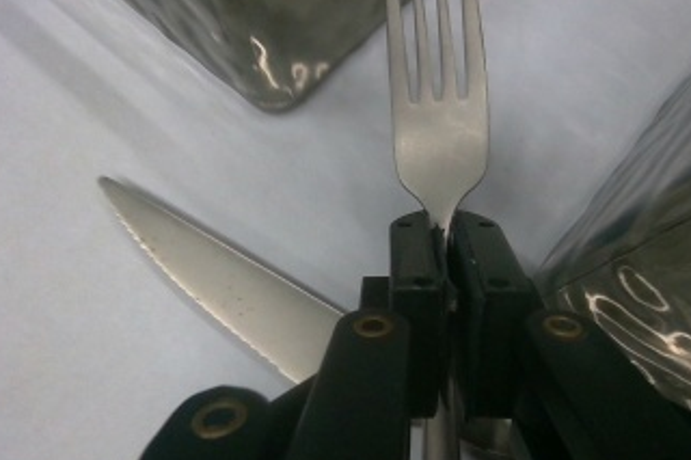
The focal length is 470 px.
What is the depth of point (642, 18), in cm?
16.1
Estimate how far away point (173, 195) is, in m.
0.13
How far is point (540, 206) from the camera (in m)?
0.14
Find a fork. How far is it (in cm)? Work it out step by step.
Pixel: (437, 115)
Endpoints: (392, 103), (487, 99)
Apparent span = √((487 - 392)² + (103 - 99)²) = 95 px
Physical span ≈ 2.1 cm
Distance from the camera = focal length · physical span / apparent span = 470 · 2.1 / 95 = 10.4 cm
